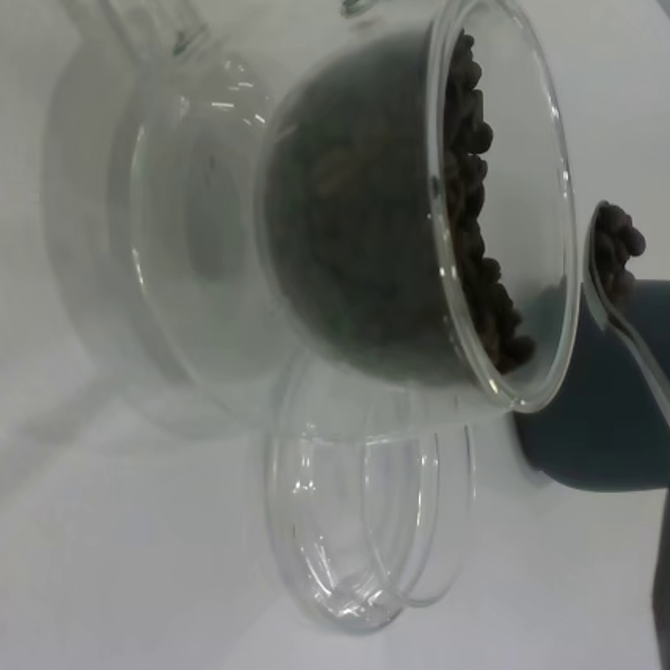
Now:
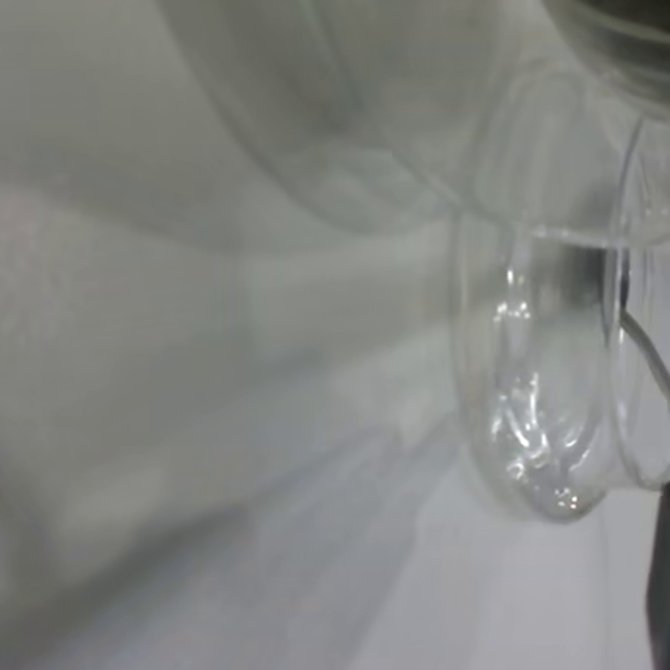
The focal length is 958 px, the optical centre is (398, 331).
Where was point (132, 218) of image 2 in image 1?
[52, 436]
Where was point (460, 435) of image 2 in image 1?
[281, 573]
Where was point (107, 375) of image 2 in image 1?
[33, 524]
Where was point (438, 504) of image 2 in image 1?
[262, 621]
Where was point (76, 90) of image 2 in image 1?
[25, 371]
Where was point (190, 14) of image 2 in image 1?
[92, 324]
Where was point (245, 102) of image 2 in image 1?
[124, 367]
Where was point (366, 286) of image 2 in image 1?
[205, 471]
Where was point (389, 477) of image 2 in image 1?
[222, 599]
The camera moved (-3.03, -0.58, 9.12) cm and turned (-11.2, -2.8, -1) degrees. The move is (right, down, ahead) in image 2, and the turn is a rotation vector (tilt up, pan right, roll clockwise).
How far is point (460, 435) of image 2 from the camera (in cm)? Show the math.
Same point in image 1: (281, 573)
Lens distortion: small
Without the rotation = (281, 573) rotated by (11.2, 2.8, 1) degrees = (329, 379)
Parallax in x = 329 - 460 = -131 px
Pixels from centre = 329 - 398 = -69 px
Depth = (focal length * move right - pixels from centre * move ahead) / parallax = (958 * (-3.03) - (-69) * 9.12) / (-131) = (-2902.74 - (-629.28)) / (-131) = -2273.46 / (-131) = 17.4 cm
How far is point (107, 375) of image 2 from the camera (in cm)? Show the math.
Same point in image 1: (33, 524)
Lens distortion: small
Without the rotation = (33, 524) rotated by (11.2, 2.8, 1) degrees = (91, 327)
Parallax in y = 327 - 375 = -48 px
Pixels from centre = 327 - 331 = -4 px
Depth = (focal length * move down - pixels from centre * move ahead) / parallax = (958 * (-0.58) - (-4) * 9.12) / (-48) = (-555.64 - (-36.48)) / (-48) = -519.16 / (-48) = 10.8 cm
